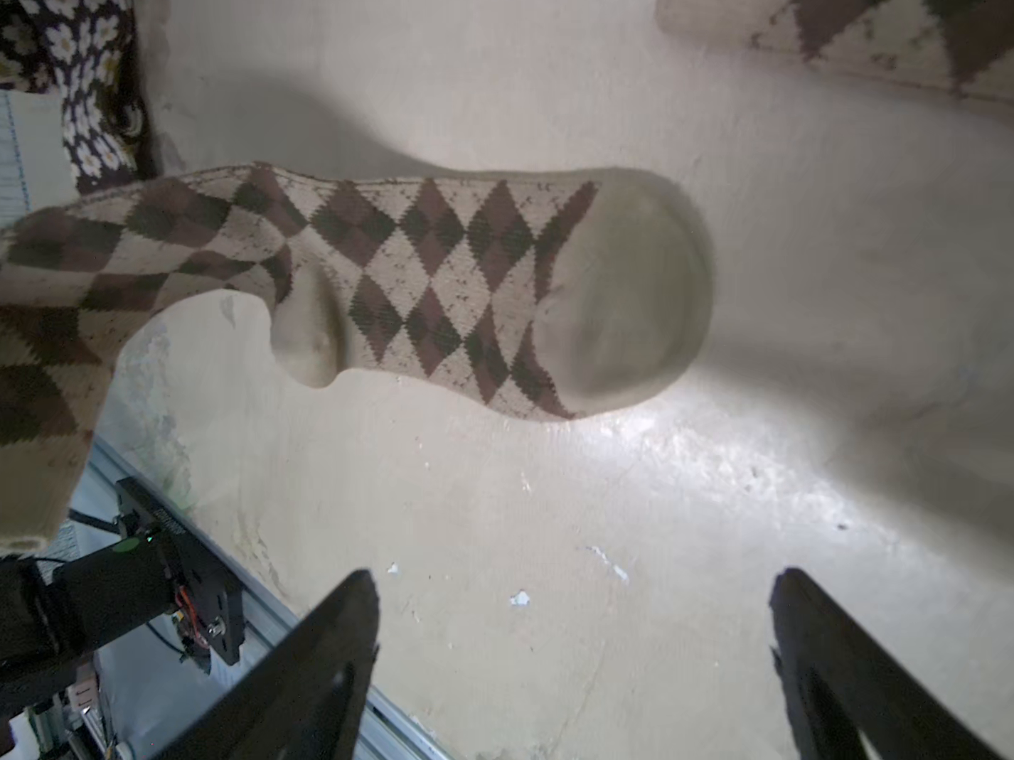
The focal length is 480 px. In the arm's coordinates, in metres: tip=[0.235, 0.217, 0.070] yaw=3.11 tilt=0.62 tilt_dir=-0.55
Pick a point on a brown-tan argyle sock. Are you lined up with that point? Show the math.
Brown-tan argyle sock: at (527, 292)
Going straight down, the gripper lands at: (679, 482)
Gap right in the picture ≈ -0.054 m
Gap up in the picture ≈ 0.050 m
Picture right, in the arm's axes = (cos(yaw), sin(yaw)) = (cos(3.11), sin(3.11)) = (-1.000, 0.032)
Picture up, in the arm's axes = (-sin(yaw), cos(yaw)) = (-0.032, -1.000)
Move = gap right * picture right + gap up * picture up = -0.054 * (-1.000, 0.032) + 0.050 * (-0.032, -1.000) = (0.052, -0.052) m
New position = tip + move = (0.235, 0.217) + (0.052, -0.052) = (0.287, 0.165) m
Length of the move = sqrt(0.052^2 + (-0.052)^2) = 0.074 m
Lined up (within 0.02 m)? 0.074 >= 0.02, so no
